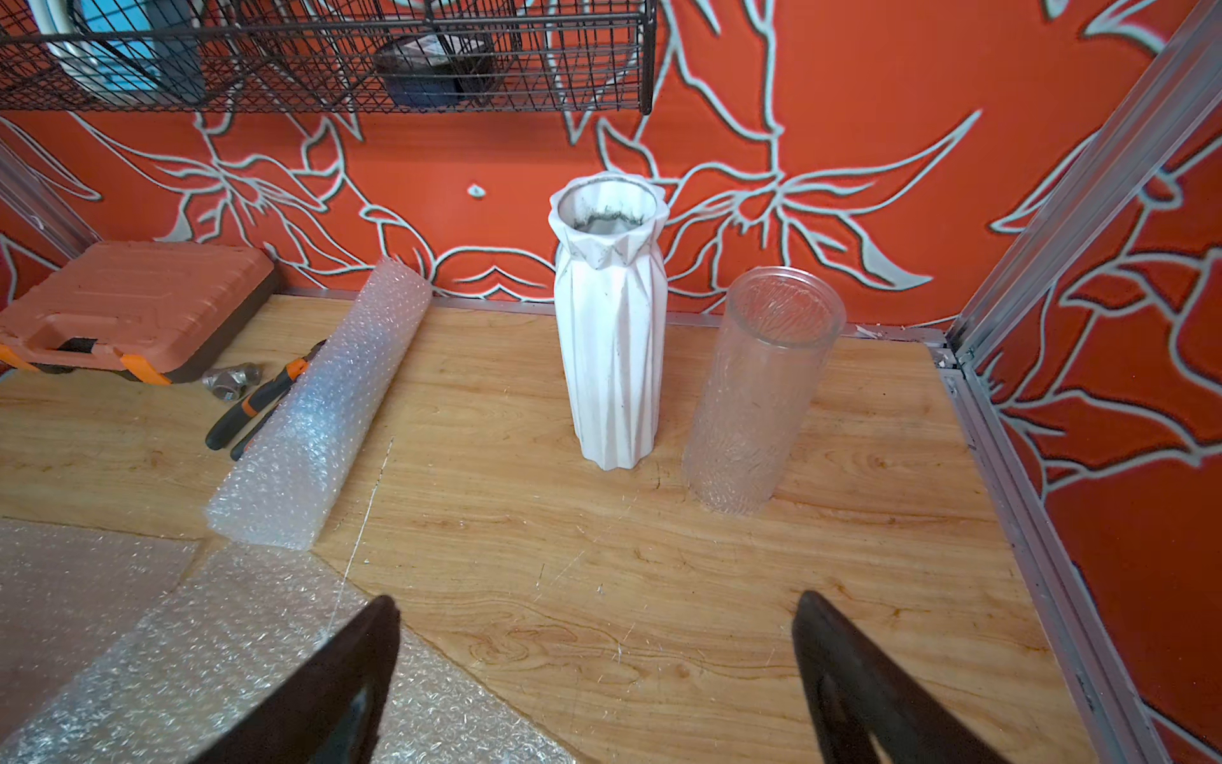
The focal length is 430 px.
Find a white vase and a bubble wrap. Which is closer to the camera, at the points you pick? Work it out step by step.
White vase: at (608, 211), depth ≈ 28.5 cm
Bubble wrap: at (273, 500), depth ≈ 35.1 cm
Depths: 28.5 < 35.1
Closer: white vase
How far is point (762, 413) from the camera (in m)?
0.278
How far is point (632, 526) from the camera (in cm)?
38.1
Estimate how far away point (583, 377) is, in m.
0.322
